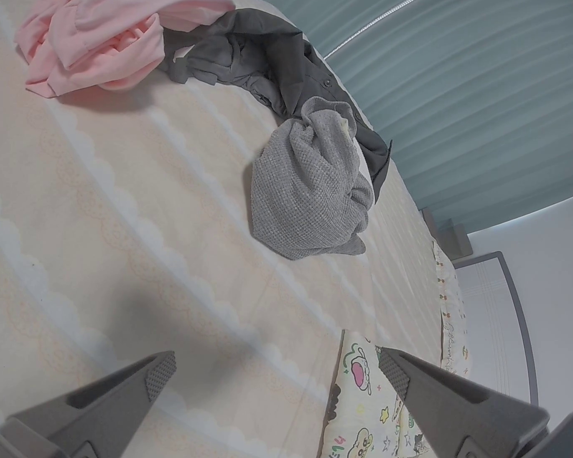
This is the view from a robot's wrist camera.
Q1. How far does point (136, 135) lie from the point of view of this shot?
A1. approx. 0.15 m

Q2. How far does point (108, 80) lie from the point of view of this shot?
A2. approx. 0.11 m

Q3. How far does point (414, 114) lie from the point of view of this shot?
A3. approx. 1.15 m

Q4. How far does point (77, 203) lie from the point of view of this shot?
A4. approx. 0.11 m

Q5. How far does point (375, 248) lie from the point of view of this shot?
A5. approx. 0.43 m

